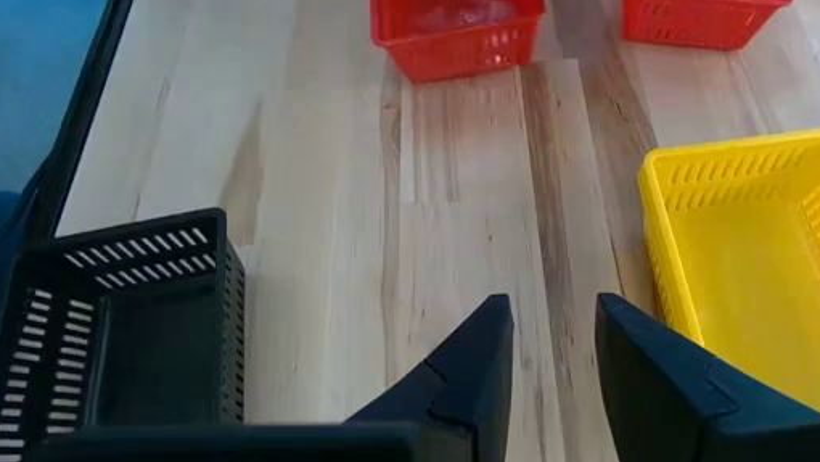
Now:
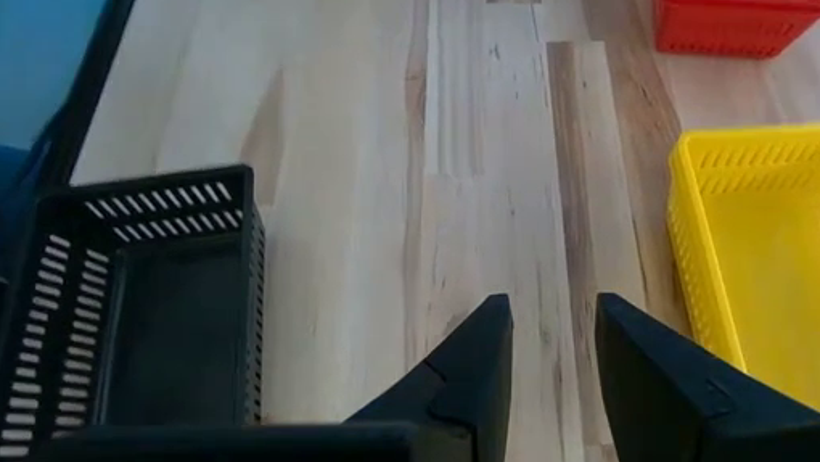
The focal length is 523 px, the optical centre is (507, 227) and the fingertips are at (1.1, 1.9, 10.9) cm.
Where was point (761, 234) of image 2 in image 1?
[737, 247]
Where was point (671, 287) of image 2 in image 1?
[651, 305]
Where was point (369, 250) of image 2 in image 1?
[347, 283]
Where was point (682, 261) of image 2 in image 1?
[659, 280]
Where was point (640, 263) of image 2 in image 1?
[620, 281]
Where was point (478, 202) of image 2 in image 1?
[455, 228]
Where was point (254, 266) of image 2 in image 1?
[231, 305]
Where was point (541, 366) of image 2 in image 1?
[522, 390]
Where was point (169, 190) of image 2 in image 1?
[146, 238]
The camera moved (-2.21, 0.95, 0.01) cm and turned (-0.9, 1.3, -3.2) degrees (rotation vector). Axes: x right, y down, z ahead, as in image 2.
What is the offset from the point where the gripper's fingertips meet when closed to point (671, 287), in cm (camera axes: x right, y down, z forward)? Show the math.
Same point in image 1: (651, 305)
Lens distortion: small
With the camera's turn undone = (651, 305) rotated by (0.9, -1.3, 3.2) degrees = (634, 304)
Shift in x = 634 - 671 = -37 px
Pixels from centre = 634 - 507 = 127 px
Depth = (focal length * move right - pixels from centre * move ahead) / shift = (523 * (-2.21) - 127 * 0.01) / (-37) = (-1155.83 - 1.27) / (-37) = -1157.1 / (-37) = 31.3 cm
Right of the camera = (x - centre x) * depth / focal length = (671 - 507) * 31.3 / 523 = 9.8 cm
Down from the camera = (y - centre y) * depth / focal length = (287 - 227) * 31.3 / 523 = 3.6 cm
From the fingertips = (right, down, depth) - fingertips = (9.8, 3.6, 31.3) - (1.1, 1.9, 10.9) = (8.7, 1.7, 20.4) cm
Would closing now pinch that exact spot? no
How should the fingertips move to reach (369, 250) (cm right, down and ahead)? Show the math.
Same point in image 1: (347, 283)
Lens distortion: small
With the camera's turn undone = (347, 283) rotated by (0.9, -1.3, 3.2) degrees = (332, 266)
Shift in x = 332 - 369 = -37 px
Pixels from centre = 332 - 507 = -175 px
Depth = (focal length * move right - pixels from centre * move ahead) / shift = (523 * (-2.21) - (-175) * 0.01) / (-37) = (-1155.83 - (-1.75)) / (-37) = -1154.08 / (-37) = 31.2 cm
Right of the camera = (x - centre x) * depth / focal length = (369 - 507) * 31.2 / 523 = -8.2 cm
Down from the camera = (y - centre y) * depth / focal length = (250 - 227) * 31.2 / 523 = 1.4 cm
From the fingertips = (right, down, depth) - fingertips = (-8.2, 1.4, 31.2) - (1.1, 1.9, 10.9) = (-9.3, -0.5, 20.3) cm
Would closing now pinch that exact spot? no
